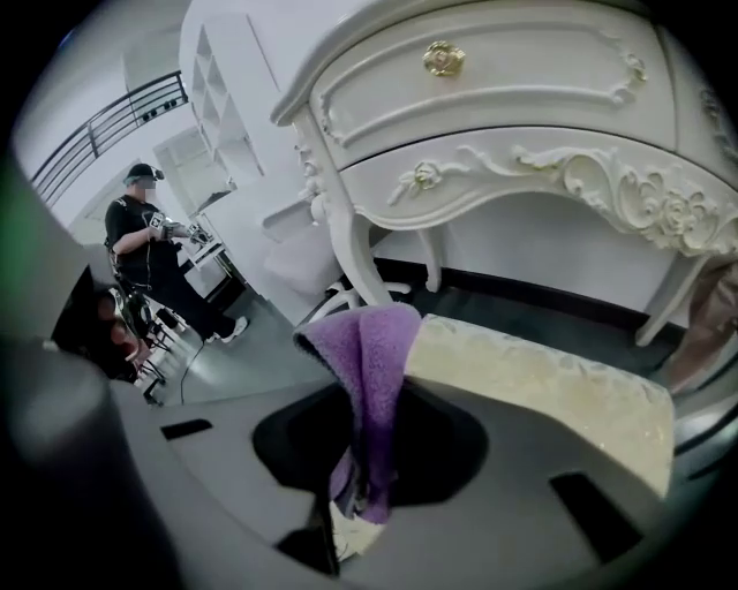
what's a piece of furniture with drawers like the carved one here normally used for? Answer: It's normally used for storing small items in the drawers and setting things on top.
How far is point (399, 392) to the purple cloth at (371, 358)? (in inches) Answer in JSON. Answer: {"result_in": 1.0}
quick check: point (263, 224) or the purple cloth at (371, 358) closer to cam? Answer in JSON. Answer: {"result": "purple cloth at (371, 358)"}
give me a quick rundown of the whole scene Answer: A fisheye wrist view shows a gripper in front of ornate carved furniture, with a fuzzy fabric item at the jaws. A person in dark clothes sits at the left holding some equipment, near a railing and white shelving. The floor is greyish green and the walls are white.
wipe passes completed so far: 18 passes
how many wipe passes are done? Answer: 18 passes
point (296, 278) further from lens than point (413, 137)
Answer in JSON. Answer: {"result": true}
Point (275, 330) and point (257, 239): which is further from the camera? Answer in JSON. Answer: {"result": "point (275, 330)"}
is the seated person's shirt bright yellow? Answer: no, it's black
